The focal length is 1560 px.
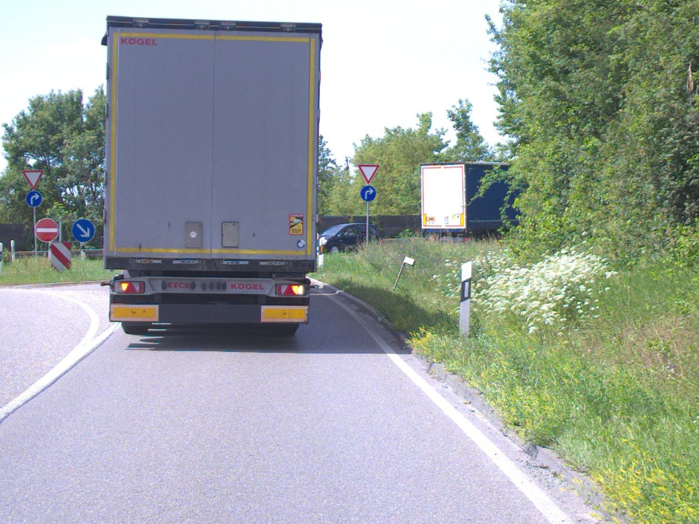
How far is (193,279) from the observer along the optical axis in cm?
2193

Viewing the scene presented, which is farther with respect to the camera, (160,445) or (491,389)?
(491,389)

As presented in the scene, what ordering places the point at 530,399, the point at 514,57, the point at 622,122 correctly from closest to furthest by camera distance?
the point at 530,399 → the point at 622,122 → the point at 514,57

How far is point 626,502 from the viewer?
735 cm

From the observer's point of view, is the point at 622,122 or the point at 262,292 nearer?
the point at 262,292

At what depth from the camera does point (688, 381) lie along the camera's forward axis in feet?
50.0

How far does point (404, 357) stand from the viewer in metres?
18.8

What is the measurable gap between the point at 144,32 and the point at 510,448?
29.0 ft

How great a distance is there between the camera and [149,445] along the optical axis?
11.0 m

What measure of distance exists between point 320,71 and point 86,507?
10.2 m

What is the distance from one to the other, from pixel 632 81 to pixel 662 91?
573 cm

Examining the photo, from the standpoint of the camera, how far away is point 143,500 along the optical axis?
28.7 ft

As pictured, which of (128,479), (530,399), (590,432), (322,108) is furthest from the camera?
(322,108)

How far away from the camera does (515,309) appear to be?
2410 centimetres

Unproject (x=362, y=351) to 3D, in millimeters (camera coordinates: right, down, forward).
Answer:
(164, 1078, 18895)

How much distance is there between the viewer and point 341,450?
1091cm

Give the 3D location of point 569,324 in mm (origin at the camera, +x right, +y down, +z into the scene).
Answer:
(3035, 851, 21525)

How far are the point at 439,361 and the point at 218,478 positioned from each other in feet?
24.2

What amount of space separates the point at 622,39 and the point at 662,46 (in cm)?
480

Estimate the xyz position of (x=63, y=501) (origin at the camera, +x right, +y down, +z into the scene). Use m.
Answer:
(-1.58, 1.32, 8.69)

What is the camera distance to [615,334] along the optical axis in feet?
66.0

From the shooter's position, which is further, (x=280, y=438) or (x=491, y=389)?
(x=491, y=389)

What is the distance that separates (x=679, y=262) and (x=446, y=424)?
385 inches
